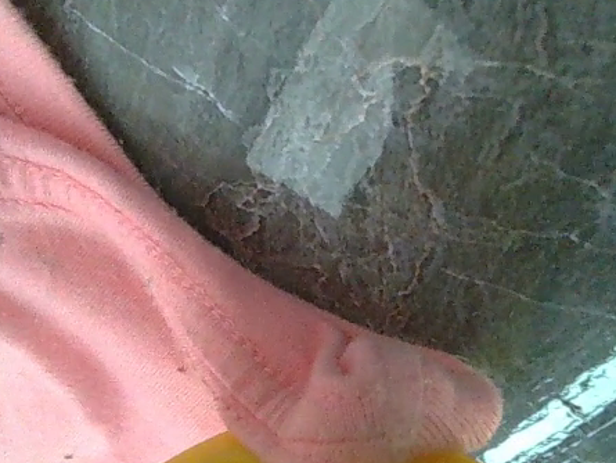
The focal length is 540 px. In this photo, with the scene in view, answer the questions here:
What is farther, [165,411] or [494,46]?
[165,411]

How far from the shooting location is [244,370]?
84 millimetres

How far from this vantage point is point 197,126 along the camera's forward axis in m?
0.089

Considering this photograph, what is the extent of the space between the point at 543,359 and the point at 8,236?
0.095m

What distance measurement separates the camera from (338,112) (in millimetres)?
79

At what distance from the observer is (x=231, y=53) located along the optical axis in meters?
0.081

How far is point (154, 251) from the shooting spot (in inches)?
3.50

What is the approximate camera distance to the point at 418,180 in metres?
0.079

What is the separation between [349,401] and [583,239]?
0.040 meters

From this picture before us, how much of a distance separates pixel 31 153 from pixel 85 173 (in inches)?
0.40

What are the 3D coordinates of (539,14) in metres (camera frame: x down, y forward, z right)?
(-0.026, 0.064, 0.028)

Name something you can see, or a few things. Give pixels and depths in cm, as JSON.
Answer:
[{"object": "shirt", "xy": [43, 359], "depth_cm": 11.1}]

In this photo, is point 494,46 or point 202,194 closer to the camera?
point 494,46

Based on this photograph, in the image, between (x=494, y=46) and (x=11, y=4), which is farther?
(x=11, y=4)

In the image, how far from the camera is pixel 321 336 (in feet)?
0.286

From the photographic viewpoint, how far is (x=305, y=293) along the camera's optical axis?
9.7cm

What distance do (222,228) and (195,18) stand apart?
0.035 m

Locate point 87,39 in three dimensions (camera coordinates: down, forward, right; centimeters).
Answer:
(-3.1, 8.9, -3.6)
